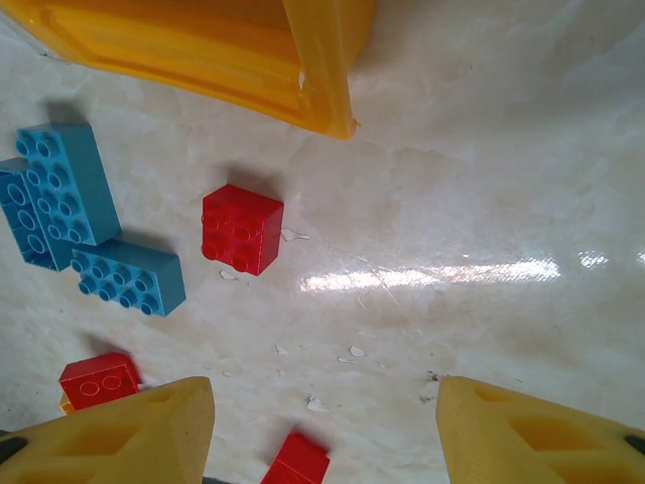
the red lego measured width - 36 millimeters.
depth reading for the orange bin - 113 millimeters.
